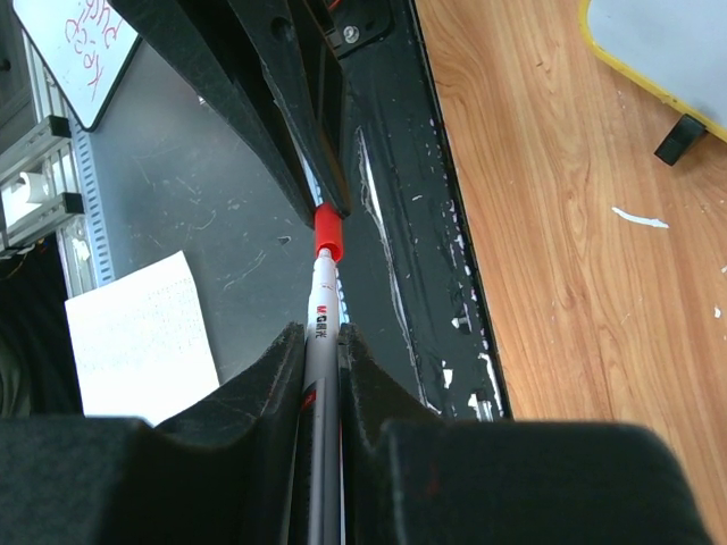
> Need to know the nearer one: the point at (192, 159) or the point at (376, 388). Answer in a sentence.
Of the point at (192, 159) and the point at (376, 388), the camera is closer to the point at (376, 388).
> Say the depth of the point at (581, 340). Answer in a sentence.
The depth of the point at (581, 340) is 13.5 inches.
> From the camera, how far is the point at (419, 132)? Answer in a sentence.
In camera coordinates, the point at (419, 132) has a depth of 15.5 inches.
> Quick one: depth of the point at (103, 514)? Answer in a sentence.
The point at (103, 514) is at a depth of 1.2 inches.
